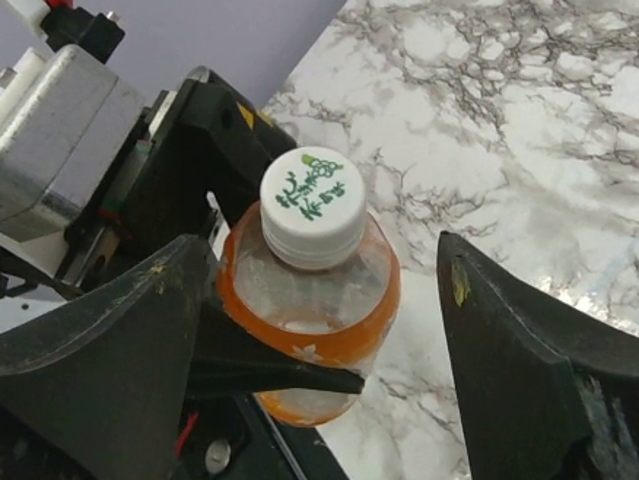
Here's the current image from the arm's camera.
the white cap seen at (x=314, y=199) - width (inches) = 1.1
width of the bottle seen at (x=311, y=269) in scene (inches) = 2.4
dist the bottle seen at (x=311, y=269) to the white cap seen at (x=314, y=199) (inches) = 0.9
